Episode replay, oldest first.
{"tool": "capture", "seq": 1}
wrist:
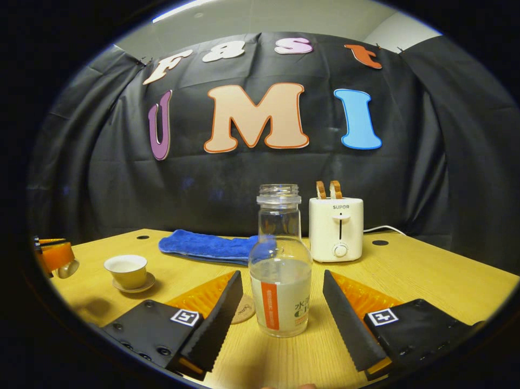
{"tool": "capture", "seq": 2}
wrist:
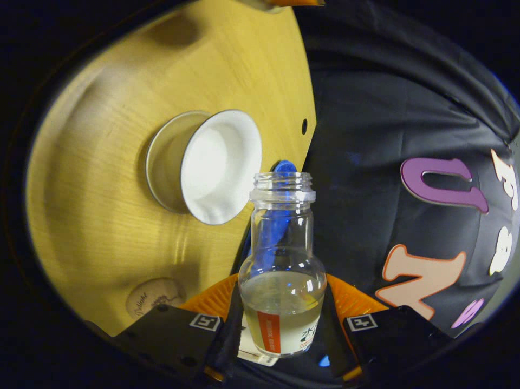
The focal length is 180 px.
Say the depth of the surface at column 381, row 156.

0.415 m.

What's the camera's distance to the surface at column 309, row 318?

0.080 m.

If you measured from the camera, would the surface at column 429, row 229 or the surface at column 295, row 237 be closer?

The surface at column 295, row 237.

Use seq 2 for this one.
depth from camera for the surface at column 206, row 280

0.258 m.

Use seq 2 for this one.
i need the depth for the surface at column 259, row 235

0.100 m.

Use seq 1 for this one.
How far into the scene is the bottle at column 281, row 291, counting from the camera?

0.134 m.

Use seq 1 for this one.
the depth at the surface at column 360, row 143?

0.556 m.

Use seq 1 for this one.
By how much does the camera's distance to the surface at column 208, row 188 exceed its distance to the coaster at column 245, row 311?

0.441 m.

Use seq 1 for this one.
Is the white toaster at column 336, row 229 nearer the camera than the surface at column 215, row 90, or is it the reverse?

The white toaster at column 336, row 229.

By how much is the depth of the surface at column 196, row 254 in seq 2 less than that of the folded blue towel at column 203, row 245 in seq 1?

0.199 m.

